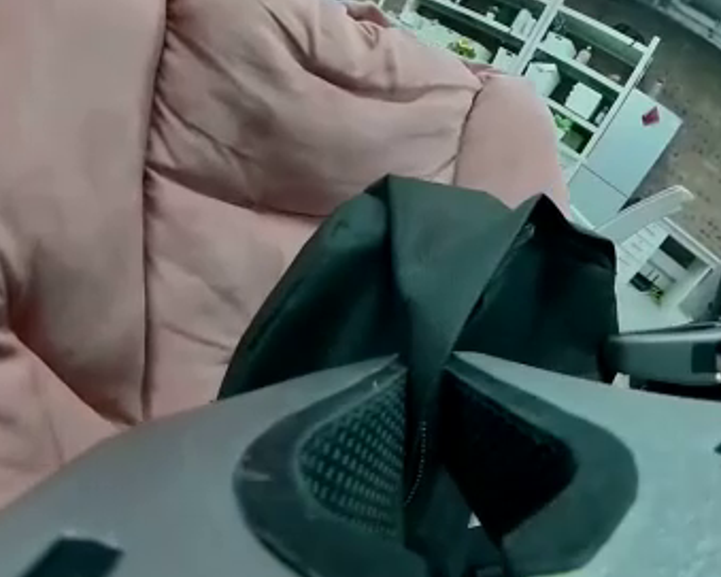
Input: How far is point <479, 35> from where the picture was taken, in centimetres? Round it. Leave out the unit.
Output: 255
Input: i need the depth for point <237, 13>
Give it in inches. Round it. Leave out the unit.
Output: 8
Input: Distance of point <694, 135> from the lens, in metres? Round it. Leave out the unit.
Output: 1.87
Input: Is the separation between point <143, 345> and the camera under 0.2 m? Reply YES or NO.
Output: NO
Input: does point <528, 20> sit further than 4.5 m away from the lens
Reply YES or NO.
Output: NO
